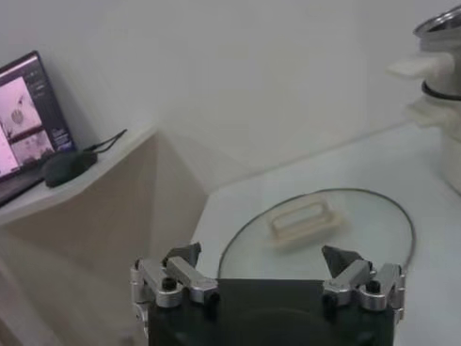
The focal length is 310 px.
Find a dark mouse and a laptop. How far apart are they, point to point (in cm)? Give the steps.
Dark mouse: at (66, 165), depth ≈ 49.1 cm
Laptop: at (7, 126), depth ≈ 72.3 cm
Gap across the image ≈ 29.6 cm
Depth gap = 72.3 - 49.1 = 23.2 cm
Total distance = sqrt(gap across the image^2 + depth gap^2) = sqrt(29.6^2 + 23.2^2) = 37.6 cm
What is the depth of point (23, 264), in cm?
95.2
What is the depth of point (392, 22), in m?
0.613
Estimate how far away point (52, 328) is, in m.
1.057
